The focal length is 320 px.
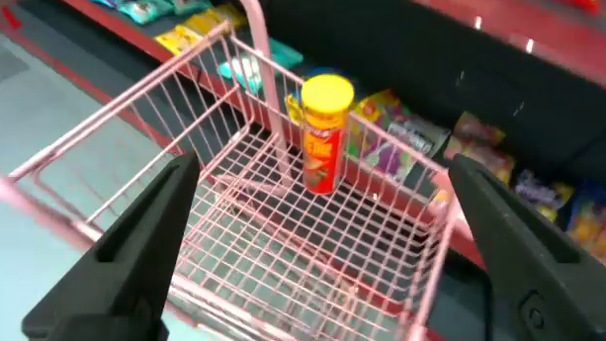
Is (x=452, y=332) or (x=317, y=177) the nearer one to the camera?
(x=317, y=177)

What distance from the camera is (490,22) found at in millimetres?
400

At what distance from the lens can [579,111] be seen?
0.673 m

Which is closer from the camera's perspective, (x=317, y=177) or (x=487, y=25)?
(x=487, y=25)

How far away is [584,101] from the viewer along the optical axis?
0.657m

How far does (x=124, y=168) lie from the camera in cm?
130.2

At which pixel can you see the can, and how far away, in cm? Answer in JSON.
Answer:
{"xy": [324, 133], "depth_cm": 45.5}

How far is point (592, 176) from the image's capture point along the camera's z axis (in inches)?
29.11

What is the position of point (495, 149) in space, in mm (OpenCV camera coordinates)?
(490, -52, 820)

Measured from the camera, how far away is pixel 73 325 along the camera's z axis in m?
0.063

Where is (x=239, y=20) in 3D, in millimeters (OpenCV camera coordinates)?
(-189, -451, 981)

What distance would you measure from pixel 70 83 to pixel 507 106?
1.790 metres

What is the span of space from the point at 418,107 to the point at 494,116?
0.591 feet

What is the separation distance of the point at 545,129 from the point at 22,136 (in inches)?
72.63

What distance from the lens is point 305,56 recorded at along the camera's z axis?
95.1 centimetres

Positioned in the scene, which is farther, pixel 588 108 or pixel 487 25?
pixel 588 108

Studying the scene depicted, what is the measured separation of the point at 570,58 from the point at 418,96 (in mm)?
480

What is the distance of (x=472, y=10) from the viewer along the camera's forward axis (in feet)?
1.332
